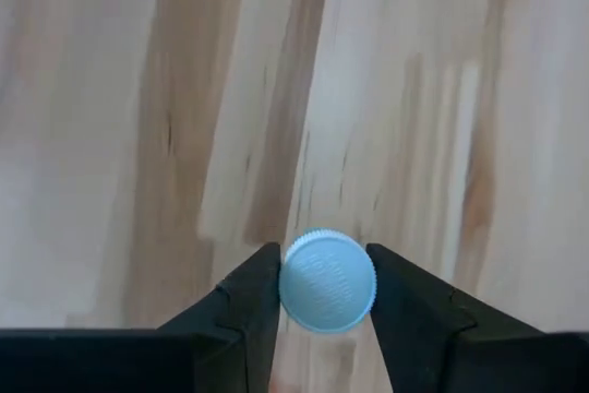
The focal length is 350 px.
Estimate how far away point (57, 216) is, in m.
0.179
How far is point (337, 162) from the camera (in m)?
0.186
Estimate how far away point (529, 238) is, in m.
0.187
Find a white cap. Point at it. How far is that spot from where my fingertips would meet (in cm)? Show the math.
Where the fingertips would meet: at (329, 261), depth ≈ 11.0 cm
White cap: at (327, 273), depth ≈ 9.0 cm
Forward = object depth - fingertip depth = 9.0 - 11.0 = -2.0 cm
Right of the fingertips ≈ -0.2 cm
Down from the fingertips ≈ 0.0 cm
Total distance = sqrt(forward^2 + right^2 + down^2) = sqrt((-2.0)^2 + (-0.2)^2 + 0.0^2) = 2.0 cm
